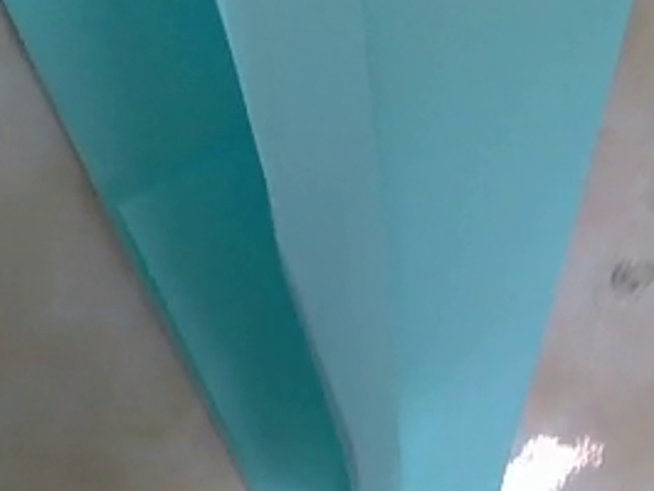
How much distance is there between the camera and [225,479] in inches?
5.42

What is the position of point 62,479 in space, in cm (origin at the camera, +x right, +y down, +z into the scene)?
(-3.5, 3.2, 13.0)

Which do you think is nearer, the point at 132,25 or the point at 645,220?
the point at 132,25

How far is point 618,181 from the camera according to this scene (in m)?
0.164

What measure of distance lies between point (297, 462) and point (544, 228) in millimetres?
55

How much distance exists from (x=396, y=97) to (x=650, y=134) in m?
0.049

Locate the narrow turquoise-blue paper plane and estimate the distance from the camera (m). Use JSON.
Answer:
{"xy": [415, 169], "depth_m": 0.149}

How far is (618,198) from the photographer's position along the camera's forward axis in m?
0.164

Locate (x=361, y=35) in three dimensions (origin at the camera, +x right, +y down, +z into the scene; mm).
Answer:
(5, -31, 146)

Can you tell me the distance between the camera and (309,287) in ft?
0.470

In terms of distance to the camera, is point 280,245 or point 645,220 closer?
point 280,245

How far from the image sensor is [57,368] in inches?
5.14

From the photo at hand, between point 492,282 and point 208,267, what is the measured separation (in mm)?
46

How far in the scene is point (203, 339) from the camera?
0.451 feet

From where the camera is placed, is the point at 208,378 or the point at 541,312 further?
the point at 541,312

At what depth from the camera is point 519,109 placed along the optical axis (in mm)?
156

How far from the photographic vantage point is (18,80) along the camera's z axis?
13.1 centimetres
